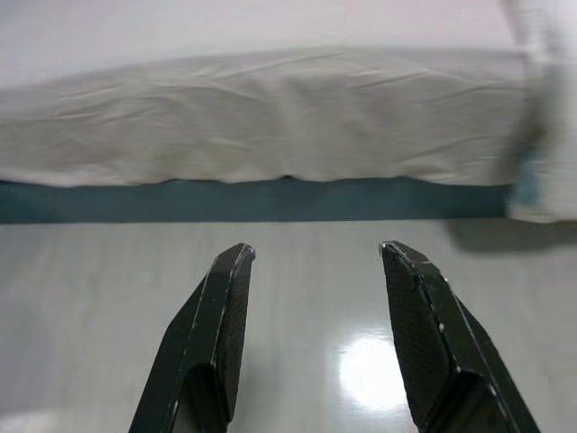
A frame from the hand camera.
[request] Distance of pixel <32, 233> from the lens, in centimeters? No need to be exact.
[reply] 94 cm
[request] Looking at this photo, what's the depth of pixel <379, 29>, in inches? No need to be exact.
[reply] 18 in
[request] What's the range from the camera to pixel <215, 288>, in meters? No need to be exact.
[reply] 0.08 m
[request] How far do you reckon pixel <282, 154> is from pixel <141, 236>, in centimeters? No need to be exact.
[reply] 49 cm
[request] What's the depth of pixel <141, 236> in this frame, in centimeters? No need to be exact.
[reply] 89 cm
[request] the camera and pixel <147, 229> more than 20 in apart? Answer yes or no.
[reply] yes
